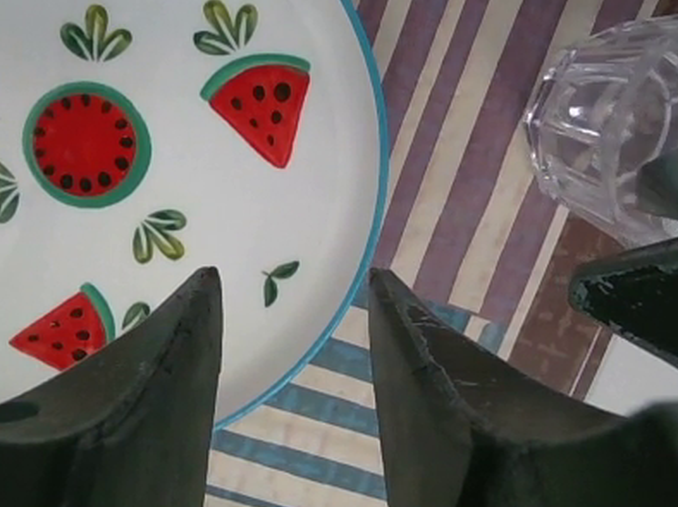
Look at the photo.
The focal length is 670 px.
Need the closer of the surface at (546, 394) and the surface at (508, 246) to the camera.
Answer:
the surface at (546, 394)
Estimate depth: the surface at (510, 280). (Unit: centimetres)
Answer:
roughly 25.0 centimetres
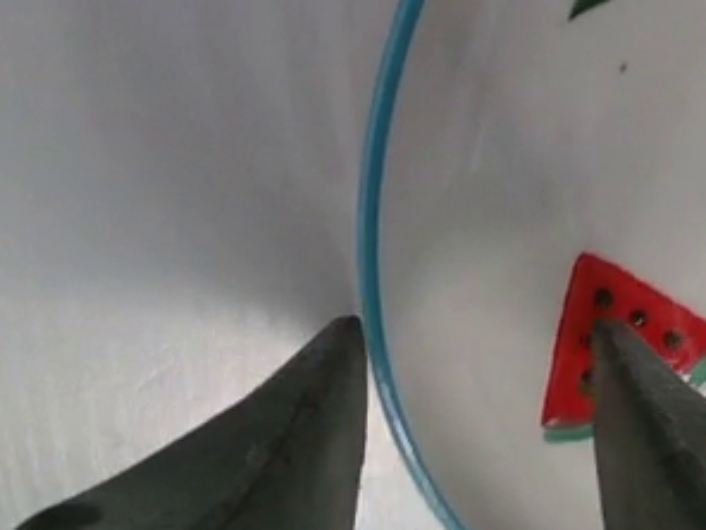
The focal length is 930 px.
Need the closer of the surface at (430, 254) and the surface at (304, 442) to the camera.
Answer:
the surface at (304, 442)
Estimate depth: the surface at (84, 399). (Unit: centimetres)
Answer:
roughly 15.4 centimetres
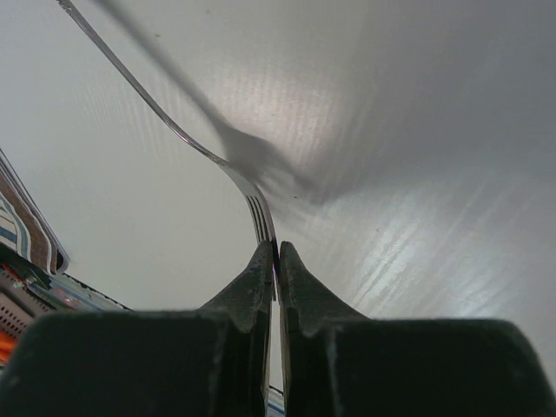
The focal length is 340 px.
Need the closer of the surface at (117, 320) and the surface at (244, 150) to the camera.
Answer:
the surface at (117, 320)
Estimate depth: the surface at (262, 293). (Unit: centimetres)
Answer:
roughly 8.9 centimetres
